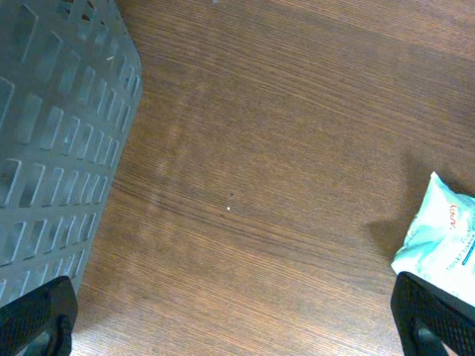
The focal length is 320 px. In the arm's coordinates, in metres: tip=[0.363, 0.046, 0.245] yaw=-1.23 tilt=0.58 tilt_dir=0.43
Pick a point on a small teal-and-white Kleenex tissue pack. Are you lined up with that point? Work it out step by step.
Small teal-and-white Kleenex tissue pack: at (440, 253)
Going straight down, the gripper lands at: (248, 239)
Gap right in the picture: about 0.184 m
Gap up in the picture: about -0.010 m
Picture right, in the arm's axes = (cos(yaw), sin(yaw)) = (cos(-1.23), sin(-1.23)) = (0.334, -0.942)
Picture up, in the arm's axes = (-sin(yaw), cos(yaw)) = (0.942, 0.334)
Move = gap right * picture right + gap up * picture up = 0.184 * (0.334, -0.942) + (-0.010) * (0.942, 0.334) = (0.052, -0.177) m
Target = tip + move = (0.363, 0.046) + (0.052, -0.177) = (0.415, -0.131) m
Length of the move = sqrt(0.052^2 + (-0.177)^2) = 0.184 m
Lined up (within 0.02 m)? 0.184 >= 0.02, so no
